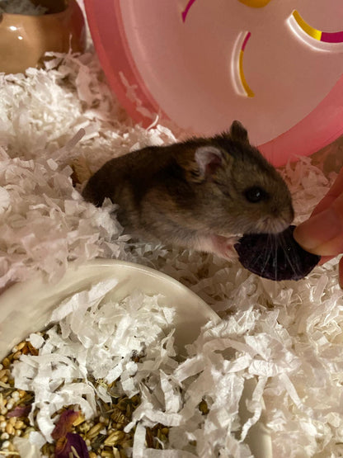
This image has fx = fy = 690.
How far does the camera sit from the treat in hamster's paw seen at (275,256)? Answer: 24.9 centimetres
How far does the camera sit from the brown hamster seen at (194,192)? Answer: 25.4 centimetres
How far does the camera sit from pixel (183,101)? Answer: 33.3 centimetres
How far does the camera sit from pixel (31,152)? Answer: 31.3 centimetres
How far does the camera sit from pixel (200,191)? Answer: 25.2 centimetres
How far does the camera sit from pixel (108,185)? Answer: 28.1 centimetres
